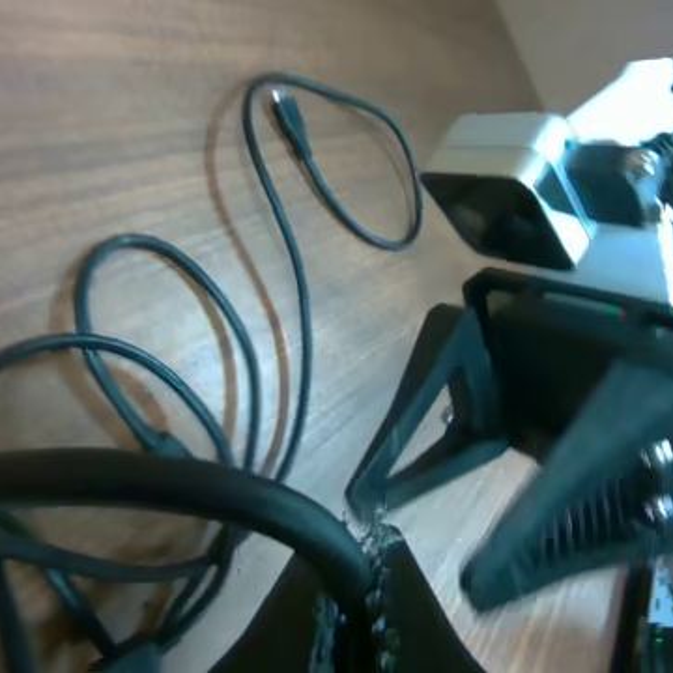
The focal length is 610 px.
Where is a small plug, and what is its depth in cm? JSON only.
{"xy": [285, 105], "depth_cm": 38.0}
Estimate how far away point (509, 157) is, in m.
0.153
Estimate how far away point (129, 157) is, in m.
0.282
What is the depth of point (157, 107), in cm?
30.4
